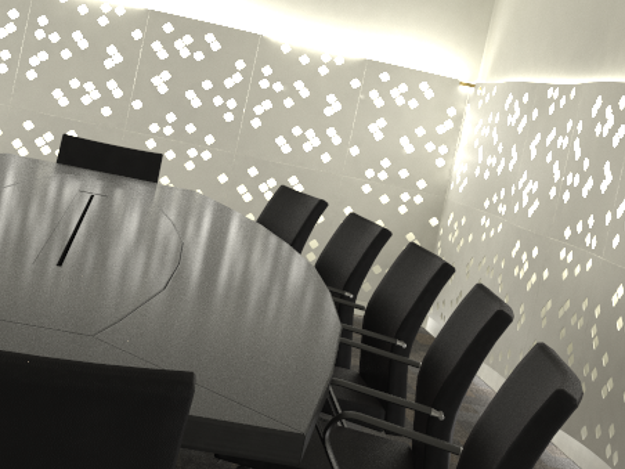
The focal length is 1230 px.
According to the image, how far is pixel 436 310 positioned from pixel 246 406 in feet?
16.6

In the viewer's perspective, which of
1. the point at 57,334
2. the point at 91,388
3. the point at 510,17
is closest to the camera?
the point at 91,388

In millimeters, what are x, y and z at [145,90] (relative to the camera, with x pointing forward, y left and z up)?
(6491, 878, 761)

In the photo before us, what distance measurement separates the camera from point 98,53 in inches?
253

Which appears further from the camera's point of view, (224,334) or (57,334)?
(224,334)

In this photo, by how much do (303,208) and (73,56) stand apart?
2.42 metres

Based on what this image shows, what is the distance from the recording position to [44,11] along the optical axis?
6.38 metres

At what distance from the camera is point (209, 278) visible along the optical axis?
2.62 m

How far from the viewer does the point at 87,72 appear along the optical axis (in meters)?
6.43

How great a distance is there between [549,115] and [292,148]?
5.63 feet

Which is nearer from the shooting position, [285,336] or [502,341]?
[285,336]

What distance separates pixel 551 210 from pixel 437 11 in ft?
6.89

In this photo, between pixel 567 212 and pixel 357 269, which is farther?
pixel 567 212

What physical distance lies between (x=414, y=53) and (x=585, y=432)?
293 cm

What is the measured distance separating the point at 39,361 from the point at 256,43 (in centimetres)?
543

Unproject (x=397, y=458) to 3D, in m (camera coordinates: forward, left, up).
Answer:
(2.59, -0.18, -0.47)

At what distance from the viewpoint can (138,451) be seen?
1.28m

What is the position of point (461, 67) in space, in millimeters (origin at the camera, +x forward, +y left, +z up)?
(6842, -838, 943)

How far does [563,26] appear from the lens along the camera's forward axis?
556cm

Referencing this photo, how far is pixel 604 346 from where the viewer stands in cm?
426

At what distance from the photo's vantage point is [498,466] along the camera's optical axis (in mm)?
1624

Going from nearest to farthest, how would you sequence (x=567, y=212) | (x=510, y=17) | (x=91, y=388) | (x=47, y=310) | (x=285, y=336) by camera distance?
(x=91, y=388) → (x=47, y=310) → (x=285, y=336) → (x=567, y=212) → (x=510, y=17)

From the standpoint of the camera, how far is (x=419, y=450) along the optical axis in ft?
8.53
